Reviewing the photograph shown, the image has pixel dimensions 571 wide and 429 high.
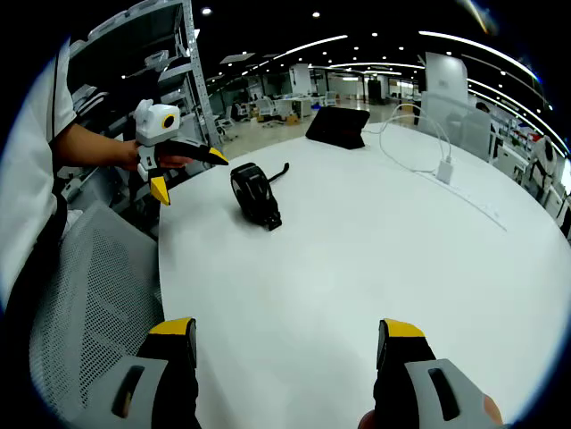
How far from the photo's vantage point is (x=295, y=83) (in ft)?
14.726

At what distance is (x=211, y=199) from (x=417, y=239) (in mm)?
392

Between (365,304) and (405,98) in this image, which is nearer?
(365,304)

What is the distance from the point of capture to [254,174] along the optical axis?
0.271 m

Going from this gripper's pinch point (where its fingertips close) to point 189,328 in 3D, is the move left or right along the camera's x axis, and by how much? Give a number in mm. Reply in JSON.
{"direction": "left", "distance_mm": 61}

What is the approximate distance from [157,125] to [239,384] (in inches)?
14.43

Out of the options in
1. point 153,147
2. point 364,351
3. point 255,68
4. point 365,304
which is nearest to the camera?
point 364,351

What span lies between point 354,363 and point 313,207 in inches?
9.28

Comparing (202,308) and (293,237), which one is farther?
(293,237)

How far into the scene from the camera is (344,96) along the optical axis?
4.547 metres

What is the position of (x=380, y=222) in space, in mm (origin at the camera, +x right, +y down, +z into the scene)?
(138, -6, 260)

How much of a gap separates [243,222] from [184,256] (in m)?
0.113

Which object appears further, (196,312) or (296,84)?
(296,84)

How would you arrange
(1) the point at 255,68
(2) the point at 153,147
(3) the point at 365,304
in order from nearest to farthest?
(3) the point at 365,304 < (2) the point at 153,147 < (1) the point at 255,68

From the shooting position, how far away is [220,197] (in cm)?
38.3

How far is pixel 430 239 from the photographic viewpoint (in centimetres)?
22.0

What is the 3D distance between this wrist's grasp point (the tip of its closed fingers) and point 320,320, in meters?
0.061

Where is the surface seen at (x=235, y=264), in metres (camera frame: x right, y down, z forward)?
(-0.071, 0.050, 0.241)

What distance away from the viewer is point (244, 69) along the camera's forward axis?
4.201 m

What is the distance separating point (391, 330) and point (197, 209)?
38.4cm

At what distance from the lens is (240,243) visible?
0.269 metres

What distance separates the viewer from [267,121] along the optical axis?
13.827 feet

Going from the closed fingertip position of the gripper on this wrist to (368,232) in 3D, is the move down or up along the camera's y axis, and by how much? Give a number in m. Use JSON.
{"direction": "up", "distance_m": 0.053}

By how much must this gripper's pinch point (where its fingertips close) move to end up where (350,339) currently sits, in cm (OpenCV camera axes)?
(5.4, 4.5, 2.5)

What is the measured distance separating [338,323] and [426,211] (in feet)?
0.800

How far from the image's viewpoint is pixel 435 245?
20.9cm

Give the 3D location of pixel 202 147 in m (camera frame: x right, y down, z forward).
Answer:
(-0.156, -0.142, 0.292)
